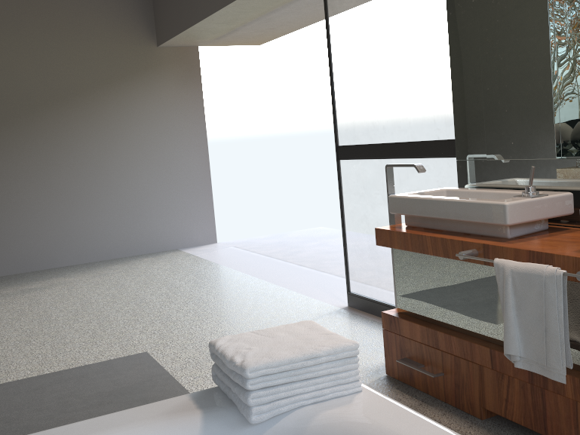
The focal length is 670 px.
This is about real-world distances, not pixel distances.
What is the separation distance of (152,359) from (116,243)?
3.88 metres

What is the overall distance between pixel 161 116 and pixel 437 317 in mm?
5360

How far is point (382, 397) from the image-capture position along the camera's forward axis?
1.66m

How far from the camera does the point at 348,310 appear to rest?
443 cm

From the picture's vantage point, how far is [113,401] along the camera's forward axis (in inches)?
125

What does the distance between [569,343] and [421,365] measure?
0.90 metres

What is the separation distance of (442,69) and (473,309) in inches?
139

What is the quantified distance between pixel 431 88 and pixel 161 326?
3073mm

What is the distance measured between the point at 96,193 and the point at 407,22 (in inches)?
147

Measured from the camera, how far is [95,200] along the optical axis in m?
7.29

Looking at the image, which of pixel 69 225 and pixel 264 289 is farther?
pixel 69 225

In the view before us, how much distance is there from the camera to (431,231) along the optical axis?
290 centimetres

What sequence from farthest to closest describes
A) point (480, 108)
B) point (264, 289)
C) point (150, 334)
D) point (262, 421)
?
point (264, 289)
point (150, 334)
point (480, 108)
point (262, 421)

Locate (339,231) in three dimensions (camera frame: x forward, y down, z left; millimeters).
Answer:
(8078, 162, -600)

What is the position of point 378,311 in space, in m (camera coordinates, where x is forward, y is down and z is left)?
(4.21, 0.59, -0.55)

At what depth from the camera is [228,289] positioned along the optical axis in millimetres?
5388

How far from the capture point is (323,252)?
262 inches

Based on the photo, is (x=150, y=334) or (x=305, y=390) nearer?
(x=305, y=390)

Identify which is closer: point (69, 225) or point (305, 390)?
point (305, 390)

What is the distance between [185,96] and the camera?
7.66 meters

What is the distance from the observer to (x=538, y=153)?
9.09ft

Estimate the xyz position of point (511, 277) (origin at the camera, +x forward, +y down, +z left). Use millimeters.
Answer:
(2265, 203, -746)

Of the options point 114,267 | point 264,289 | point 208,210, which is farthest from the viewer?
point 208,210
